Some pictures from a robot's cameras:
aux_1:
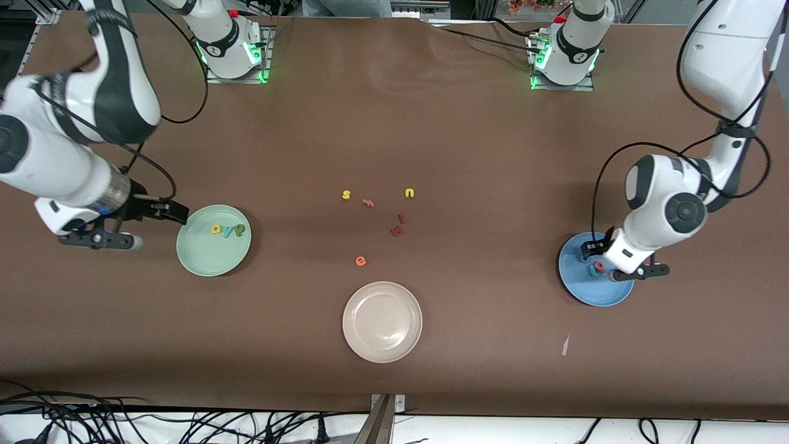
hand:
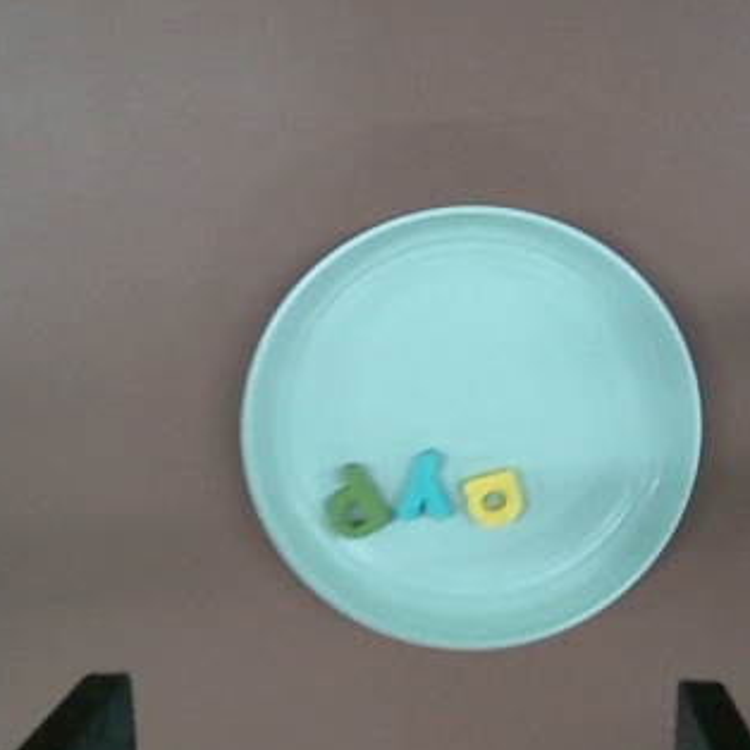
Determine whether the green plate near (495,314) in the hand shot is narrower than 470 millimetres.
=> Yes
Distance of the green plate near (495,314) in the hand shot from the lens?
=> ~407 millimetres
